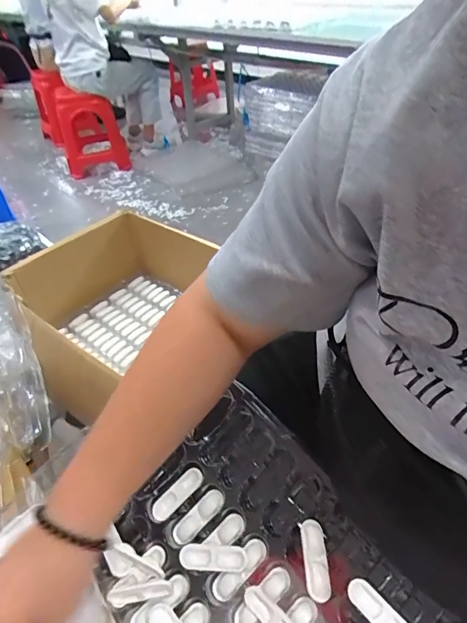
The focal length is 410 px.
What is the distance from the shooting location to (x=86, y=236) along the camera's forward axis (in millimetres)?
1193

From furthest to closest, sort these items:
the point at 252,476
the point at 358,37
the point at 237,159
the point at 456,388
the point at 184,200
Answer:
the point at 237,159 > the point at 184,200 > the point at 358,37 > the point at 252,476 > the point at 456,388

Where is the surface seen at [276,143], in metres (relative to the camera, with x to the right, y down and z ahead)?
(0.222, -0.860, 2.081)

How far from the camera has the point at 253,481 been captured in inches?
16.54

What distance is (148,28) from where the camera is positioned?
208.3 centimetres

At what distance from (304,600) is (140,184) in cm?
228.0

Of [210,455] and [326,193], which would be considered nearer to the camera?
[326,193]

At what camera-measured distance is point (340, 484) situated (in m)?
0.349

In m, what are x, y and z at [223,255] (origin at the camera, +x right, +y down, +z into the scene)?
(-0.009, -0.050, 0.360)

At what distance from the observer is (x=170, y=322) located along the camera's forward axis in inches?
15.29

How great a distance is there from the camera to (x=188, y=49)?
2.481 metres

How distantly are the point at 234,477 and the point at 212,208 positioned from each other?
5.890 ft

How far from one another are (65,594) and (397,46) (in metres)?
0.438

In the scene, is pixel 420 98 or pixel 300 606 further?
pixel 300 606

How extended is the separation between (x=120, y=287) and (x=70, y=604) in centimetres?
107.3

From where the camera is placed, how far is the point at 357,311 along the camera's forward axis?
0.285 m

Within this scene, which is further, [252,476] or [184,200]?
[184,200]

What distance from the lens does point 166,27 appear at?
223.2 cm

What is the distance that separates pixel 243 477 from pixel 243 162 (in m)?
2.452

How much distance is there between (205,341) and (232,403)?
0.336ft

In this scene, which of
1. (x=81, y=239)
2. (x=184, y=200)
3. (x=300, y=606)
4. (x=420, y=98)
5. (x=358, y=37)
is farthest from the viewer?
(x=184, y=200)

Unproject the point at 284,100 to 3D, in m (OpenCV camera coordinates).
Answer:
(0.230, -0.953, 1.835)

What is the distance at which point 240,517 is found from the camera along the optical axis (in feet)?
1.344
